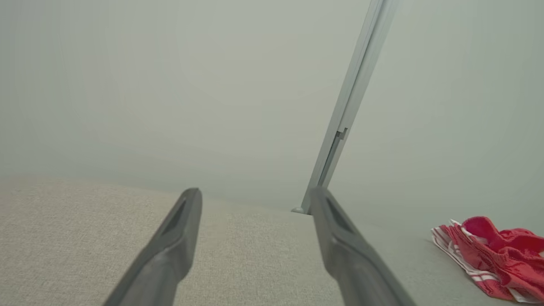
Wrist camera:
Q1. What depth does the camera see the spot at (210, 144) at?
1. 70.6 cm
2. 148.9 cm
A1. 1

Q2. What distance separates the spot at (517, 237) from the camera?
1. 41.8 cm
2. 24.2 cm
A2. 1

Q3. Which object, the spot at (434, 260) or the spot at (397, 104), has more distance to the camera?
1. the spot at (397, 104)
2. the spot at (434, 260)
A3. 1

Q4. Calculate the distance from the spot at (210, 144) to the spot at (394, 142).
1. 86.3 cm
2. 51.3 cm
A4. 2

Q5. Is the spot at (394, 142) less than 140 cm from the camera?
1. Yes
2. No
A5. 1

